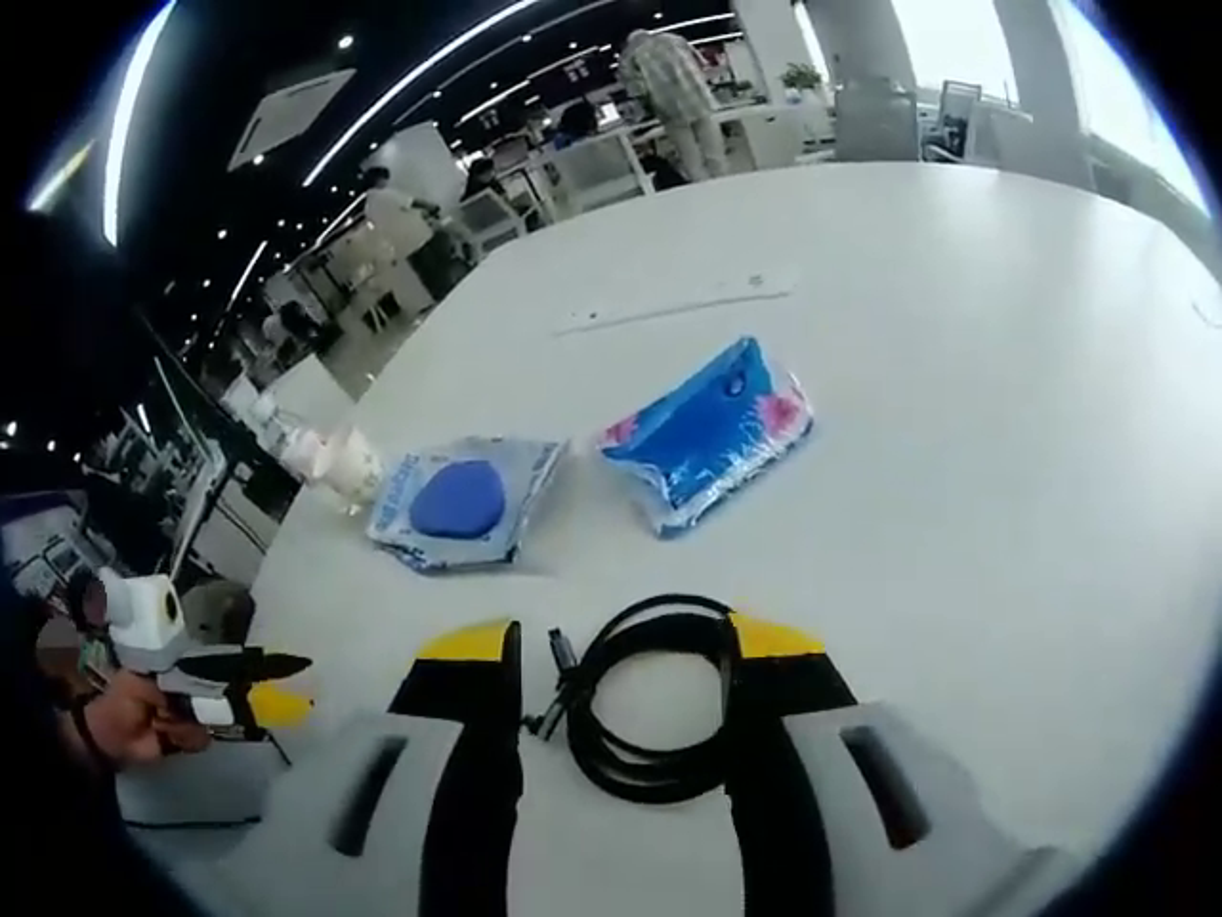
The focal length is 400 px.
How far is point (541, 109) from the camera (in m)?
2.393
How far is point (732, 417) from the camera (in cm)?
26.3
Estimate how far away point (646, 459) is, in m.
0.255
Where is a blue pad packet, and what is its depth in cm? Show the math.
Position in the image: (711, 434)
Opposite edges: (678, 387), (744, 482)
Span in pixels = sqrt((744 - 678)^2 + (482 - 387)^2) = 116 px
Actual span: about 7.5 cm
Distance = focal length * actual span / span in pixels = 400 * 7.5 / 116 = 25.9 cm
